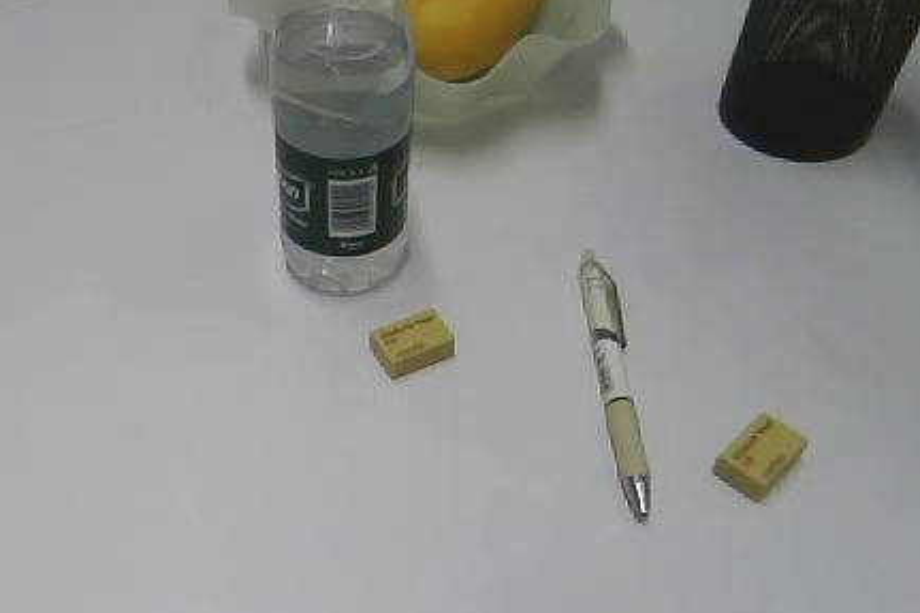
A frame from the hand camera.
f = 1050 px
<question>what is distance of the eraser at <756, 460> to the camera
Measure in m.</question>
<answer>0.408 metres</answer>
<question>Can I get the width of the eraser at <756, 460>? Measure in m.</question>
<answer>0.021 metres</answer>
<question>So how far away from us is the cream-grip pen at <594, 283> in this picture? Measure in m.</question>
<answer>0.474 metres</answer>
